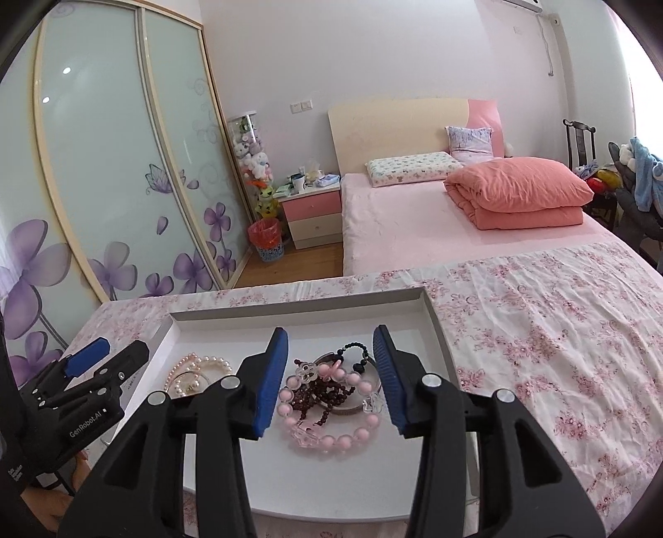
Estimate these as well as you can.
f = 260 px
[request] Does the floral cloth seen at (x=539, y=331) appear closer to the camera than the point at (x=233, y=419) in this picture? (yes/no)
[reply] No
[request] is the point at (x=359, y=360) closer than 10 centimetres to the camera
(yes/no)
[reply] No
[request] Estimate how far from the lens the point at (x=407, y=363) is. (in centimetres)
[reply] Approximately 8.7 centimetres
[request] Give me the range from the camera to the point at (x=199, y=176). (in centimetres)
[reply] Approximately 150.0 centimetres
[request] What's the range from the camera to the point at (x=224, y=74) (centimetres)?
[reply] Approximately 155.8 centimetres
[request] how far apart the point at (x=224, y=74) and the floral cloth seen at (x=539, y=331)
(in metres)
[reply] Approximately 2.458 metres
